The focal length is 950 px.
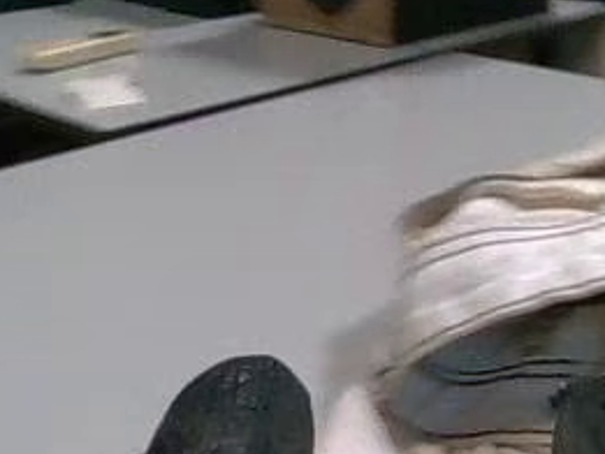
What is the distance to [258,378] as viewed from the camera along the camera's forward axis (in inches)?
3.50

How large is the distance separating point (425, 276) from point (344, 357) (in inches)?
3.29

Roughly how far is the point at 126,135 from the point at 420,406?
0.495 m

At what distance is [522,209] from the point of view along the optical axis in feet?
1.016

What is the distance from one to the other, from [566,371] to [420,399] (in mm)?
48

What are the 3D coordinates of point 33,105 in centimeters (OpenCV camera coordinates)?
(-22.3, -9.8, 81.6)

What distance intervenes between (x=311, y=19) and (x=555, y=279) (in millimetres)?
768

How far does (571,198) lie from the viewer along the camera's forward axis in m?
0.307

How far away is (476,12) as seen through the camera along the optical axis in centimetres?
100.1

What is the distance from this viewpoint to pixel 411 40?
0.951 m

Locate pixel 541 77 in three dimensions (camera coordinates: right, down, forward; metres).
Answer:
(0.204, -0.127, 0.824)

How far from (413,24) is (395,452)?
28.54 inches

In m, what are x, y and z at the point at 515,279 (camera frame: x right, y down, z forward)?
(0.063, 0.016, 0.279)

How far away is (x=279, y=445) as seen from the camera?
3.15 inches

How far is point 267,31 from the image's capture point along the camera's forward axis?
1.011 metres

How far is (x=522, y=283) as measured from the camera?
27.6 cm

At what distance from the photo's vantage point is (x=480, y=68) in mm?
856
